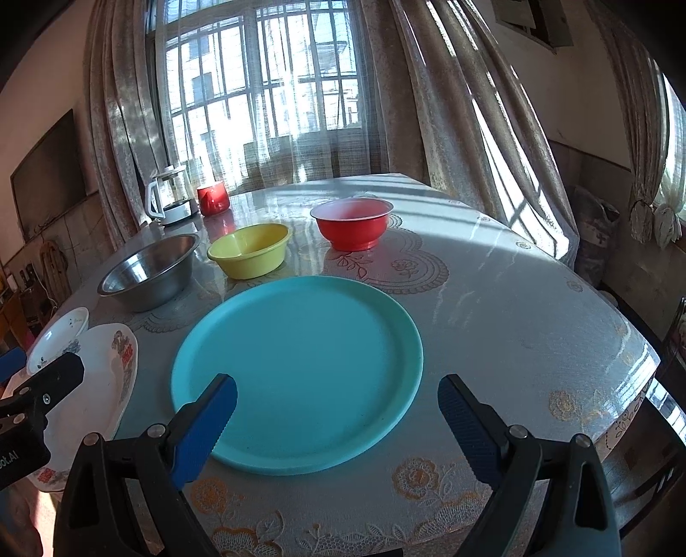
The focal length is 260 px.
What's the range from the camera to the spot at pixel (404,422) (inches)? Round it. approximately 6 in
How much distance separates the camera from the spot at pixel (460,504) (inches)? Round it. approximately 4 in
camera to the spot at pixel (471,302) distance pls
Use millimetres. approximately 243 mm
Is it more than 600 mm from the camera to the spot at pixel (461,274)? no
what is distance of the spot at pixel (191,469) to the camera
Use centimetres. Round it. approximately 6 cm
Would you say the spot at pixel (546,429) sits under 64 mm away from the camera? no
